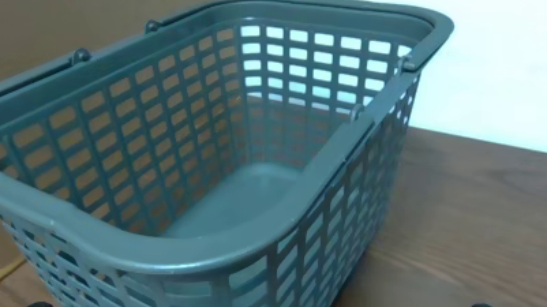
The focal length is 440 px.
lens-to-surface at (66, 33) distance ... 0.545 m.
measured depth of the surface at (348, 126) ... 0.281 m.
measured distance the surface at (348, 126) to the surface at (314, 198) ... 0.076 m.
